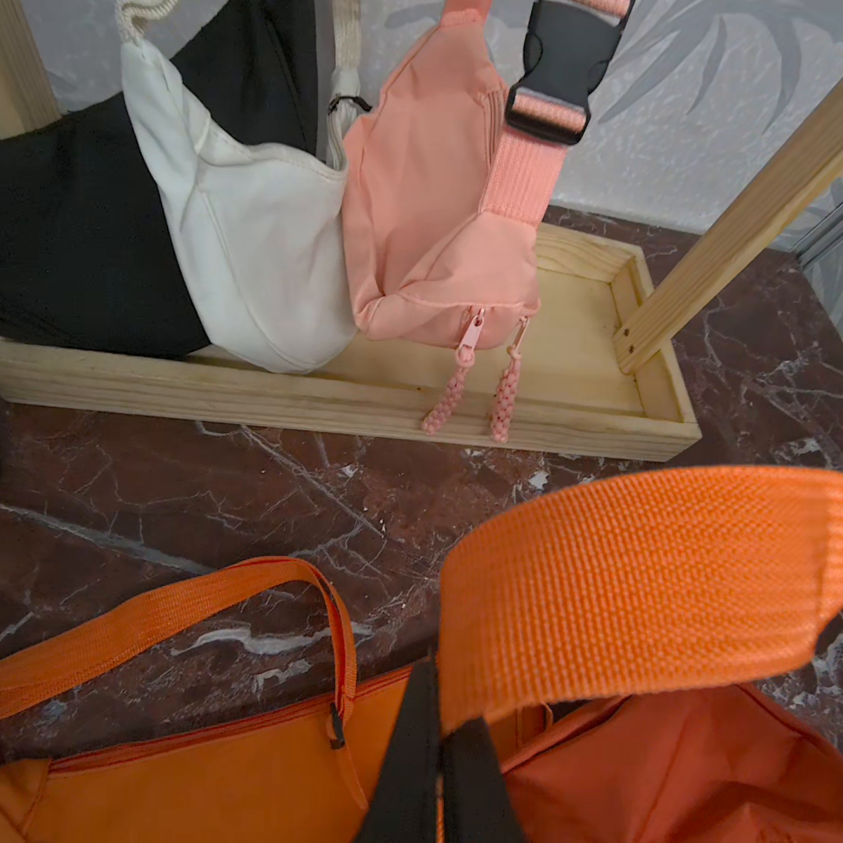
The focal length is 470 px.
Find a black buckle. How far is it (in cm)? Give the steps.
Pixel: (572, 39)
Edges: (523, 62), (600, 82)
Size in pixels = sqrt((600 - 523)^2 + (82 - 62)^2) = 80 px
Actual size: about 3.8 cm
Distance = focal length * actual size / size in pixels = 470 * 3.8 / 80 = 22.3 cm
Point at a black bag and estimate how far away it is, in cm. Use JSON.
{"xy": [15, 235], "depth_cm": 27.8}
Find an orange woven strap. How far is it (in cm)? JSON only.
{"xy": [100, 645], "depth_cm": 27.9}
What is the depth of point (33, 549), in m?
0.30
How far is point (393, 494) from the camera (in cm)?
38.7
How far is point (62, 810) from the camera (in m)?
0.24
